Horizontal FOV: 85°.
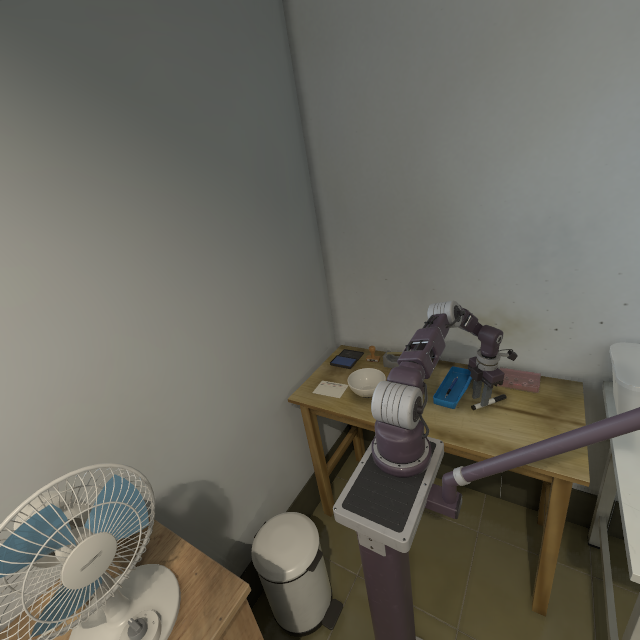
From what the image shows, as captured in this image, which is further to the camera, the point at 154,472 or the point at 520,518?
the point at 520,518

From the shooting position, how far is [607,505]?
1312 millimetres

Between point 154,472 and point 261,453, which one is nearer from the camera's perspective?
point 154,472

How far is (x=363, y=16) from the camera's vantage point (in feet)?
3.693

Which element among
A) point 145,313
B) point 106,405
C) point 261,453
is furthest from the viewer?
point 261,453

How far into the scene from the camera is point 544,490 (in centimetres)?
144.4

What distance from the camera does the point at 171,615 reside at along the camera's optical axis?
0.683m

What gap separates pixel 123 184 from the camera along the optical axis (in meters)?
0.841

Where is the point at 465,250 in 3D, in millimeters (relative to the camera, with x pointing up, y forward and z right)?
(254, 1271, 532)

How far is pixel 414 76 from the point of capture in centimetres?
112.3

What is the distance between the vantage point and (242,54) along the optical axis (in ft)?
3.633

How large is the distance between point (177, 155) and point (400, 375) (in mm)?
828

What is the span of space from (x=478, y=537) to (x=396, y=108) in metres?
1.768

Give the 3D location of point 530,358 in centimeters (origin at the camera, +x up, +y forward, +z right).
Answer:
(-14.6, 131.6, 79.7)

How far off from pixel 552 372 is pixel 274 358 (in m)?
1.055

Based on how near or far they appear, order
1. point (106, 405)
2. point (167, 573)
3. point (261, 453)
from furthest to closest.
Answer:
point (261, 453)
point (106, 405)
point (167, 573)

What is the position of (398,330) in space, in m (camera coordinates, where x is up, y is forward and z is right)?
(-0.047, 1.570, 0.355)

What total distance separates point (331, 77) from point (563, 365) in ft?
4.403

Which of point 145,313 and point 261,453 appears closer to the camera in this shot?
point 145,313

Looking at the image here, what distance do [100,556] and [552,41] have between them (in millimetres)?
1530

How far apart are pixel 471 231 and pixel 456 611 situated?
4.615 ft

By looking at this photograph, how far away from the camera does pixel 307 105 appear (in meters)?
1.346

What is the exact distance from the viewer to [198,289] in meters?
1.053
